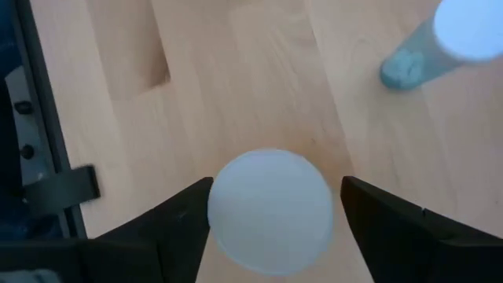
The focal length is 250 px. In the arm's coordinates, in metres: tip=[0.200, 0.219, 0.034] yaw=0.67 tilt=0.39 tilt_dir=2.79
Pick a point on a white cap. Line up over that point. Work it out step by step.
White cap: pixel (269, 211)
Where the gripper would land: (277, 186)
Error right in the image ≈ 0.000 m
Error up in the image ≈ -0.005 m
Image right, in the arm's axes = (cos(yaw), sin(yaw)) = (cos(0.67), sin(0.67)) = (0.784, 0.621)
Image up, in the arm's axes = (-sin(yaw), cos(yaw)) = (-0.621, 0.784)
Move = error right × image right + error up × image up = 0.000 × (0.784, 0.621) + (-0.005) × (-0.621, 0.784) = (0.003, -0.004) m
Goal = tip + move = (0.200, 0.219) + (0.003, -0.004) = (0.203, 0.215) m
Length of the move = √(0.003² + (-0.004)²) = 0.005 m
Lined up already (within 0.02 m)? 0.005 < 0.02, so yes
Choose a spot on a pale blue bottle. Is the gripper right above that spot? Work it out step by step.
Pale blue bottle: pixel (421, 58)
Where the gripper would land: (277, 186)
Error right in the image ≈ 0.058 m
Error up in the image ≈ 0.054 m
Image right, in the arm's axes = (cos(yaw), sin(yaw)) = (cos(0.67), sin(0.67)) = (0.784, 0.621)
Image up, in the arm's axes = (-sin(yaw), cos(yaw)) = (-0.621, 0.784)
Move = error right × image right + error up × image up = 0.058 × (0.784, 0.621) + 0.054 × (-0.621, 0.784) = (0.012, 0.078) m
Goal = tip + move = (0.200, 0.219) + (0.012, 0.078) = (0.212, 0.297) m
Length of the move = √(0.012² + 0.078²) = 0.079 m
Lined up (within 0.02 m)? 0.079 ≥ 0.02, so no
